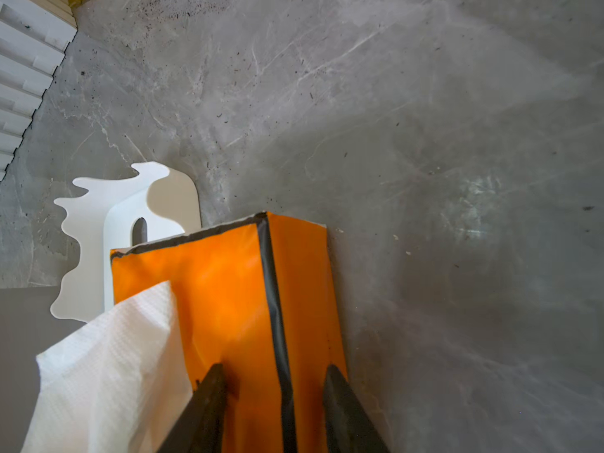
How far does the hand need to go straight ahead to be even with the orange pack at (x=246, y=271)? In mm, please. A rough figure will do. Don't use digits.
Sixteen millimetres.
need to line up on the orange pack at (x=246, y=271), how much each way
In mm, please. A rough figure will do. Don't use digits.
Nine millimetres to the left, thirty millimetres up.
